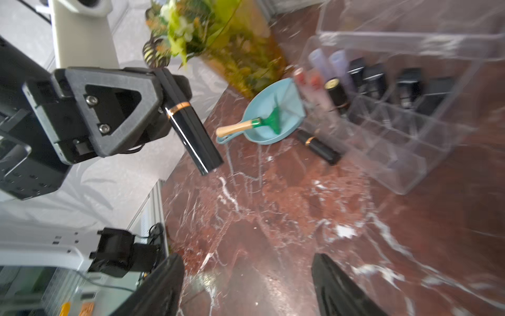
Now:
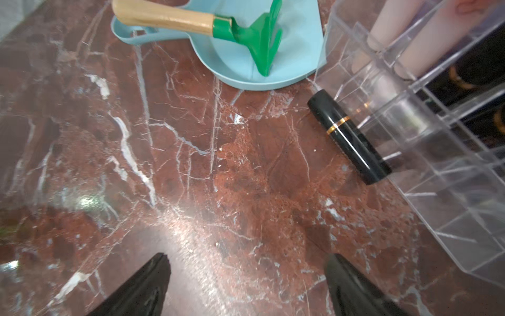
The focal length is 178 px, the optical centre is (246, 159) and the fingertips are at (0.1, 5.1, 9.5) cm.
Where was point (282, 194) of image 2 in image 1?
[294, 186]
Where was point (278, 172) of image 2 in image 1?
[291, 175]
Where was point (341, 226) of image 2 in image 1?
[325, 192]
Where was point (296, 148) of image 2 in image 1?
[297, 161]
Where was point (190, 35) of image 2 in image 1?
[244, 131]
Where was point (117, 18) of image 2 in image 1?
[218, 136]
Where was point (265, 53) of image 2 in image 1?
[277, 124]
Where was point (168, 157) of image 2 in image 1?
[241, 187]
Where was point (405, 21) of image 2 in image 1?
[326, 95]
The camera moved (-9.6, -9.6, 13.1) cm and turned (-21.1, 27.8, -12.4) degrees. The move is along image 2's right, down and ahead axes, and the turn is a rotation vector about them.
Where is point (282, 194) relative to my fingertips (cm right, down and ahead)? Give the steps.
Same point in image 1: (294, 186)
Lens distortion: small
Without the rotation = (294, 186) rotated by (21.1, -27.8, 12.4) degrees = (206, 119)
Parallax in x = 206 − 282 = -76 px
Pixels from centre = 206 − 246 = -40 px
Depth = (focal length × move right − pixels from centre × move ahead) / parallax = (178 × (-9.6) − (-40) × 13.1) / (-76) = (-1708.8 − (-524)) / (-76) = -1184.8 / (-76) = 15.6 cm
Right of the camera = (x − centre x) × depth / focal length = (282 − 246) × 15.6 / 178 = 3.2 cm
Down from the camera = (y − centre y) × depth / focal length = (194 − 159) × 15.6 / 178 = 3.1 cm
Offset = (right, down, depth) − fingertips = (3.2, 3.1, 15.6) − (0.1, 5.1, 9.5) = (3.1, -2.0, 6.1) cm
Between the fingers? no
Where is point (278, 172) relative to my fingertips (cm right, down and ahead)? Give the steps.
Same point in image 1: (291, 175)
Lens distortion: small
Without the rotation = (291, 175) rotated by (21.1, -27.8, 12.4) degrees = (205, 107)
Parallax in x = 205 − 278 = -73 px
Pixels from centre = 205 − 246 = -41 px
Depth = (focal length × move right − pixels from centre × move ahead) / parallax = (178 × (-9.6) − (-41) × 13.1) / (-73) = (-1708.8 − (-537.1)) / (-73) = -1171.7 / (-73) = 16.1 cm
Right of the camera = (x − centre x) × depth / focal length = (278 − 246) × 16.1 / 178 = 2.9 cm
Down from the camera = (y − centre y) × depth / focal length = (172 − 159) × 16.1 / 178 = 1.2 cm
Offset = (right, down, depth) − fingertips = (2.9, 1.2, 16.1) − (0.1, 5.1, 9.5) = (2.8, -3.9, 6.6) cm
Between the fingers? no
